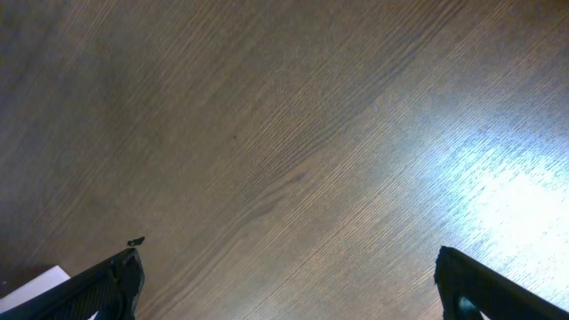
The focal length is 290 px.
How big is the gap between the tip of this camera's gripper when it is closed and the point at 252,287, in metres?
0.29

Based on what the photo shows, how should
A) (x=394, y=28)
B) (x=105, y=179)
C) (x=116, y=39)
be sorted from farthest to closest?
(x=105, y=179), (x=116, y=39), (x=394, y=28)

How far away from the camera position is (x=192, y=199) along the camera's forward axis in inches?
13.33

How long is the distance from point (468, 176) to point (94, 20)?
443 mm

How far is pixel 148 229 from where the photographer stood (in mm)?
349

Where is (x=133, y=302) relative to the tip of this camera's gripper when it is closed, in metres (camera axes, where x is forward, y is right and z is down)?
(-0.004, -0.047, 0.011)

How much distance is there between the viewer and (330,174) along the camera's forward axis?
1.054 feet

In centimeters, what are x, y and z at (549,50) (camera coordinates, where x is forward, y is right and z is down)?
(28.5, 26.6, -10.8)

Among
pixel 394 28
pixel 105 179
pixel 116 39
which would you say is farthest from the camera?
pixel 105 179

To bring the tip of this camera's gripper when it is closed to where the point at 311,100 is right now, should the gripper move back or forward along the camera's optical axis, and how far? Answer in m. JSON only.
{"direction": "forward", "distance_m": 0.215}

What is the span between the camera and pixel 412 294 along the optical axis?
1.102 ft

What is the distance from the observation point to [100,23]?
0.32 metres

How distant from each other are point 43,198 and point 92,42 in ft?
0.66

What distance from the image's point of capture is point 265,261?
344 millimetres

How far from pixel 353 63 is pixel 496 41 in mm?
143

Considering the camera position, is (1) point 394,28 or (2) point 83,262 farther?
(2) point 83,262

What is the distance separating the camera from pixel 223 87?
31.5 centimetres

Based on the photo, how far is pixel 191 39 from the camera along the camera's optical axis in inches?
12.20

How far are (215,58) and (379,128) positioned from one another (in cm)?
19.2

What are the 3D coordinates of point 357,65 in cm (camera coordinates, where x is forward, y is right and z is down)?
(30.1, 7.9, -9.8)

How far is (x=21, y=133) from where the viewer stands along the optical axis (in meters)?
0.34

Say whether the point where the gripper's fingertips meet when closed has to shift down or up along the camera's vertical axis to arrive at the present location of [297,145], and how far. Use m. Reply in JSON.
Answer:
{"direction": "up", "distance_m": 0.050}

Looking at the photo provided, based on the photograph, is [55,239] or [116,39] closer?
[116,39]

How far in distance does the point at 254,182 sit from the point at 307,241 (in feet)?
0.30

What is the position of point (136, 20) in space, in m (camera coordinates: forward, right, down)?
(0.312, -0.158, -0.150)

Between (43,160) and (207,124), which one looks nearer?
(207,124)

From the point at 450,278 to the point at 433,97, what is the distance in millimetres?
259
